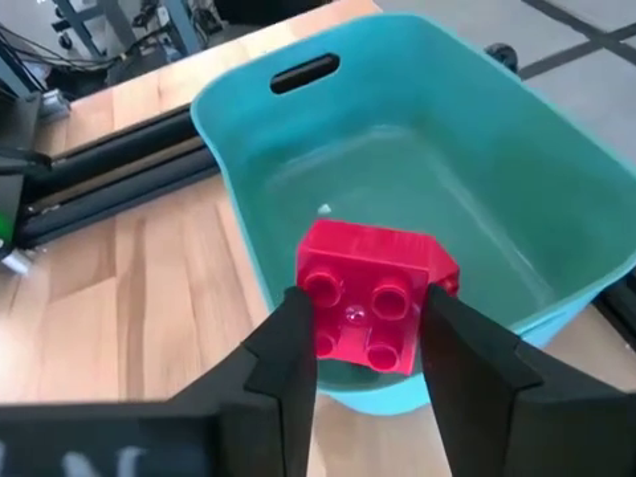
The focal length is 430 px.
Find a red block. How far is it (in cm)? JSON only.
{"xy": [367, 304], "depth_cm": 11.0}
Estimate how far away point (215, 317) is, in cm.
24.4
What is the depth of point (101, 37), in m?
2.307
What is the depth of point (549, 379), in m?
0.063
